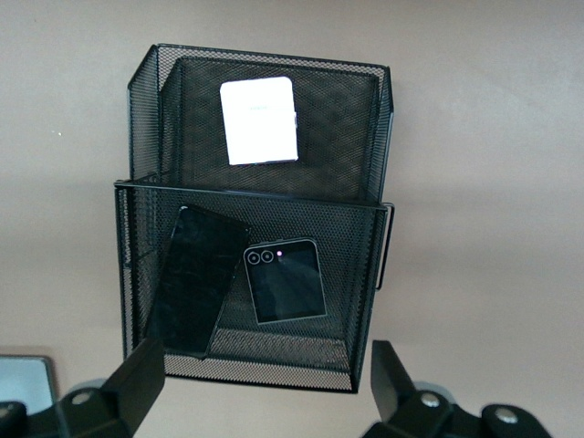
Q1. How far are the tips of the gripper jaws from the phone at (283,268)? [millimetres] Leave out the unit.
A1. 179

